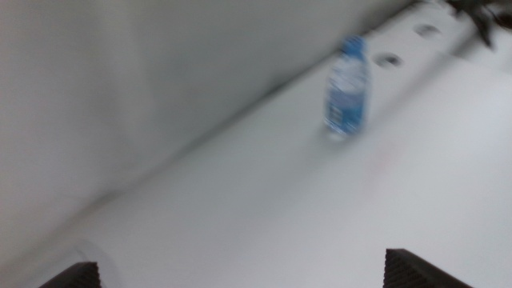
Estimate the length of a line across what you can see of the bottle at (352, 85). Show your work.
Real size ~ 6.1 cm
Edge pixels: (328, 82), (368, 87)
Size in pixels = sqrt((368 - 328)**2 + (87 - 82)**2) = 40 px
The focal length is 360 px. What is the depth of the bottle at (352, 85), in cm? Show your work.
Depth = focal length * real size / size in pixels = 360 * 6.1 / 40 = 54.9 cm
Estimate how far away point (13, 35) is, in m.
0.339
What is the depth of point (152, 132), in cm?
52.9
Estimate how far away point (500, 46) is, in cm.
69.7
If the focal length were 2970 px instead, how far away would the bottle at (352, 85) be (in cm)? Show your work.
Depth = focal length * real size / size in pixels = 2970 * 6.1 / 40 = 452.9 cm
